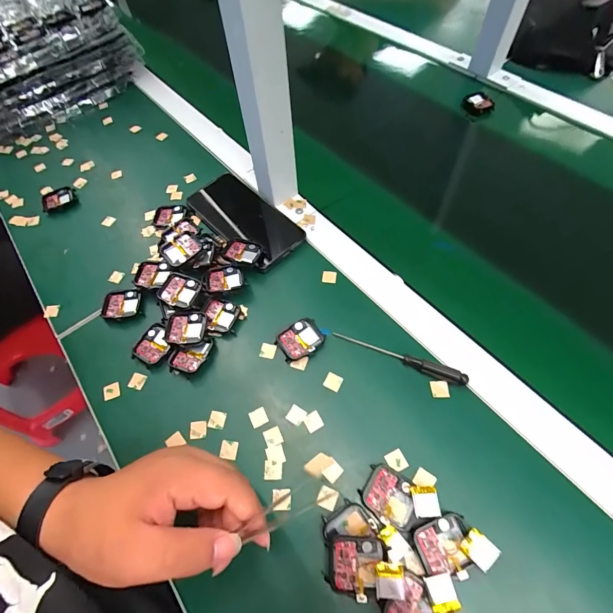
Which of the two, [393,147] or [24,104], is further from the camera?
[393,147]

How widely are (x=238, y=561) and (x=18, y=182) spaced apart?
0.611 metres

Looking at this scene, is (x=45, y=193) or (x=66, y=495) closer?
(x=66, y=495)

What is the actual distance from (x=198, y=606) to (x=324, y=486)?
0.411 feet

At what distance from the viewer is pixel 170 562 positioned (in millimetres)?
206

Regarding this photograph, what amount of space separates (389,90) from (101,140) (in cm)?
112.9

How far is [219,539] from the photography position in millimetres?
221

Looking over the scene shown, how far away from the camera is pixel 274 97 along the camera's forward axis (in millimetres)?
355

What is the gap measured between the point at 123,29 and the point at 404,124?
1133 mm

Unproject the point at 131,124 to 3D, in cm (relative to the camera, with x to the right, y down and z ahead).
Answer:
(-30.1, -31.3, 58.5)

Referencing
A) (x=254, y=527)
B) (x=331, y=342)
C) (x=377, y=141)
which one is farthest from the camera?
(x=377, y=141)

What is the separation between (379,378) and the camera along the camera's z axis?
34.8cm

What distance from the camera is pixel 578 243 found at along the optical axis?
91.1cm

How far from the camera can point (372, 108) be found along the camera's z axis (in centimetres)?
138.3

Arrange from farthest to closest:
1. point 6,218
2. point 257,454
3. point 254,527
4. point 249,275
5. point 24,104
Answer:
point 24,104
point 6,218
point 249,275
point 257,454
point 254,527

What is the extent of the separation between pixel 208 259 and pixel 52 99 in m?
0.462

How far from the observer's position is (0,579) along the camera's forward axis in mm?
198

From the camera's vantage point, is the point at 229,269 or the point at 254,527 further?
the point at 229,269

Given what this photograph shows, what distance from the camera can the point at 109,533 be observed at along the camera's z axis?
0.211m

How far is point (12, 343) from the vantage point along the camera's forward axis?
798 mm

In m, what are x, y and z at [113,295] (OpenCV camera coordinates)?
(-0.226, -0.013, 0.403)

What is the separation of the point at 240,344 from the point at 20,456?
0.206 meters

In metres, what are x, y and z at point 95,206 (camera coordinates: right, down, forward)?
(-0.309, -0.146, 0.499)
